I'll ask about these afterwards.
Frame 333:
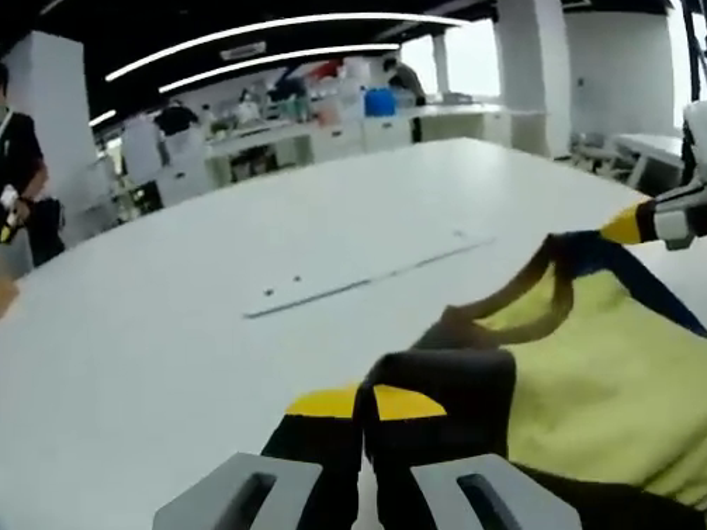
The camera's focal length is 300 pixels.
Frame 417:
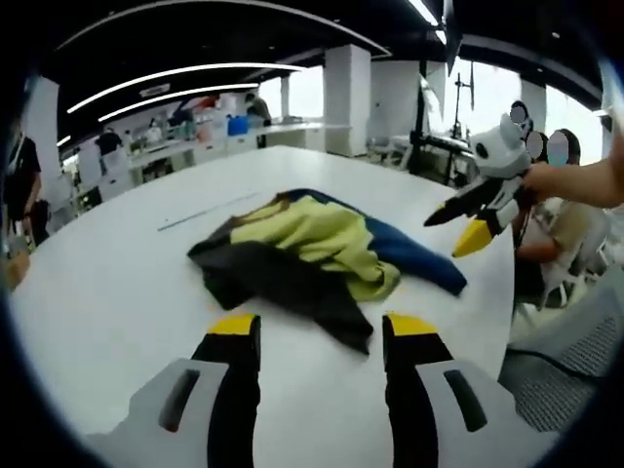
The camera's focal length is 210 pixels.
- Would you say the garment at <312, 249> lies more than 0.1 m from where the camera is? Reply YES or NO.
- YES
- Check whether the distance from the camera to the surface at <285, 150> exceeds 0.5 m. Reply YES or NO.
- YES
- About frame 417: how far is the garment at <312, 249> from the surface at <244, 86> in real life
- 7.12 m
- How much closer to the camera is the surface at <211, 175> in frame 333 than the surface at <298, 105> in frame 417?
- 3.04 m
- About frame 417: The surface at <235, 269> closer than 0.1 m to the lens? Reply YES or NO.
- NO
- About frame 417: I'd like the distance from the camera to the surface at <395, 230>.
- 0.32 m
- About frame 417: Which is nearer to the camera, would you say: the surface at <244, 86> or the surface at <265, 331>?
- The surface at <265, 331>
